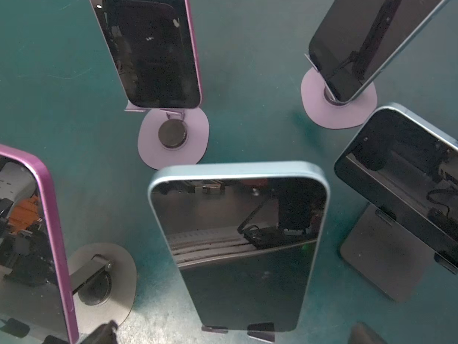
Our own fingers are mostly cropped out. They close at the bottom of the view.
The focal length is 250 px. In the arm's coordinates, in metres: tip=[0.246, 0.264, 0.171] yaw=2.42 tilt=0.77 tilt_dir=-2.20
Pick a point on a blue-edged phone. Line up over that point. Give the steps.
Blue-edged phone: pixel (239, 245)
Going straight down, the gripper lands at: (240, 311)
Error right in the picture ≈ 0.004 m
Error up in the picture ≈ 0.034 m
Picture right, in the arm's axes = (cos(yaw), sin(yaw)) = (cos(2.42), sin(2.42)) = (-0.751, 0.661)
Picture up, in the arm's axes = (-sin(yaw), cos(yaw)) = (-0.661, -0.751)
Move = error right × picture right + error up × picture up = 0.004 × (-0.751, 0.661) + 0.034 × (-0.661, -0.751) = (-0.025, -0.023) m
Target = tip + move = (0.246, 0.264) + (-0.025, -0.023) = (0.221, 0.241) m
Distance to move = √((-0.025)² + (-0.023)²) = 0.034 m
Lined up before the move (within 0.02 m)? 0.034 ≥ 0.02, so no
